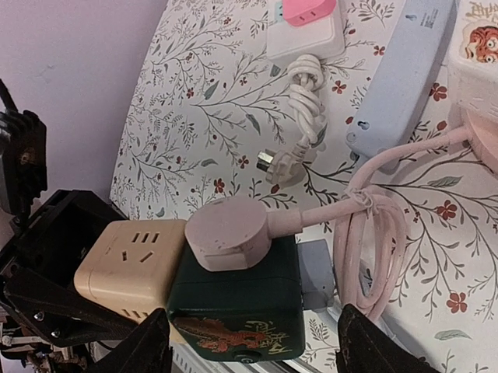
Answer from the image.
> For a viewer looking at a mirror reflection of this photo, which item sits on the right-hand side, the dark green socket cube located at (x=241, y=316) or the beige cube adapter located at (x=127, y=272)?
the beige cube adapter
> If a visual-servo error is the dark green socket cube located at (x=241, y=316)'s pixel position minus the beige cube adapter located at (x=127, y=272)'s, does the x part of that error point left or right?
right
